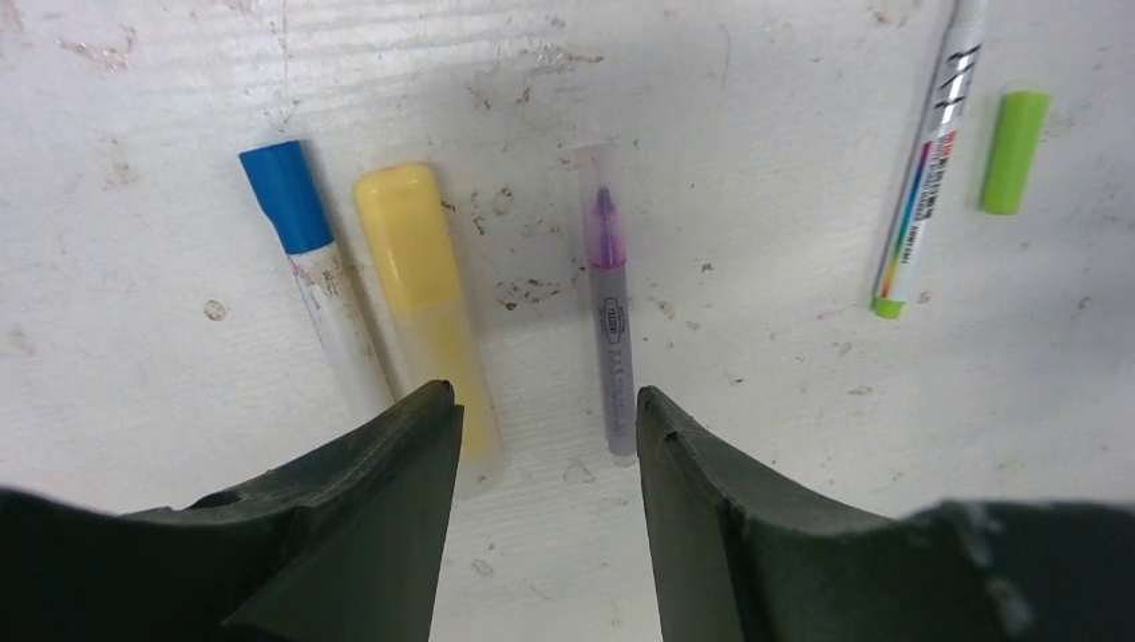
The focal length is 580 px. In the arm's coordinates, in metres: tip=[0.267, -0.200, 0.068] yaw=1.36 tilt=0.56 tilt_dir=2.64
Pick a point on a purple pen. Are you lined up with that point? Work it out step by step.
Purple pen: pixel (597, 154)
Where the gripper would land: (521, 318)
Offset right in the picture ≈ 0.026 m
Offset up in the picture ≈ 0.055 m
Picture right, in the arm's axes = (cos(yaw), sin(yaw)) = (cos(1.36), sin(1.36)) = (0.209, 0.978)
Picture up, in the arm's axes = (-sin(yaw), cos(yaw)) = (-0.978, 0.209)
Move = offset right × picture right + offset up × picture up = 0.026 × (0.209, 0.978) + 0.055 × (-0.978, 0.209) = (-0.048, 0.037) m
New position = tip + move = (0.267, -0.200) + (-0.048, 0.037) = (0.219, -0.163) m
Length of the move = √((-0.048)² + 0.037²) = 0.061 m
Lined up (within 0.02 m)? 0.061 ≥ 0.02, so no
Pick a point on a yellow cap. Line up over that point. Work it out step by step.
Yellow cap: pixel (395, 190)
Where the gripper would land: (521, 318)
Offset right in the picture ≈ -0.037 m
Offset up in the picture ≈ 0.046 m
Picture right, in the arm's axes = (cos(yaw), sin(yaw)) = (cos(1.36), sin(1.36)) = (0.209, 0.978)
Picture up, in the arm's axes = (-sin(yaw), cos(yaw)) = (-0.978, 0.209)
Move = offset right × picture right + offset up × picture up = -0.037 × (0.209, 0.978) + 0.046 × (-0.978, 0.209) = (-0.053, -0.027) m
New position = tip + move = (0.267, -0.200) + (-0.053, -0.027) = (0.214, -0.227) m
Length of the move = √((-0.053)² + (-0.027)²) = 0.059 m
Lined up before moving (within 0.02 m)? 0.059 ≥ 0.02, so no
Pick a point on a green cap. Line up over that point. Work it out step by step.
Green cap: pixel (1023, 103)
Where the gripper would land: (521, 318)
Offset right in the picture ≈ 0.173 m
Offset up in the picture ≈ 0.073 m
Picture right, in the arm's axes = (cos(yaw), sin(yaw)) = (cos(1.36), sin(1.36)) = (0.209, 0.978)
Picture up, in the arm's axes = (-sin(yaw), cos(yaw)) = (-0.978, 0.209)
Move = offset right × picture right + offset up × picture up = 0.173 × (0.209, 0.978) + 0.073 × (-0.978, 0.209) = (-0.035, 0.184) m
New position = tip + move = (0.267, -0.200) + (-0.035, 0.184) = (0.232, -0.016) m
Length of the move = √((-0.035)² + 0.184²) = 0.187 m
Lined up before moving (within 0.02 m)? 0.187 ≥ 0.02, so no
